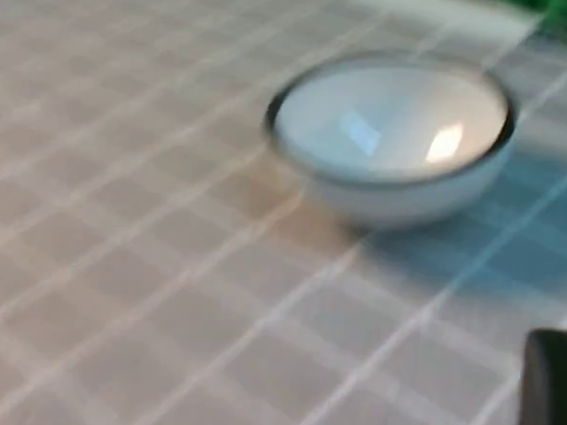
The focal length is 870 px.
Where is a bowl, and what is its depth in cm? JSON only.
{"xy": [389, 124], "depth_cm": 41.8}
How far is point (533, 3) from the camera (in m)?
0.56
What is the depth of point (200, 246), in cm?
39.4
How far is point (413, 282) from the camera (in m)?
0.37
